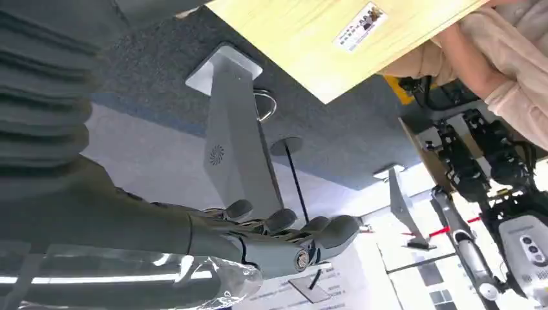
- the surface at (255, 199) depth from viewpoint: 1.14 metres
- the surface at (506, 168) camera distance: 1.41 metres
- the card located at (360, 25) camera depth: 0.47 metres
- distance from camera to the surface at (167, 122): 1.73 metres
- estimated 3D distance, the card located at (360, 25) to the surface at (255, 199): 0.81 metres
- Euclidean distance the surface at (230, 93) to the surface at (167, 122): 0.61 metres
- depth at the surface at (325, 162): 2.97 metres
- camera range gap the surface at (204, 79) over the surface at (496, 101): 0.75 metres
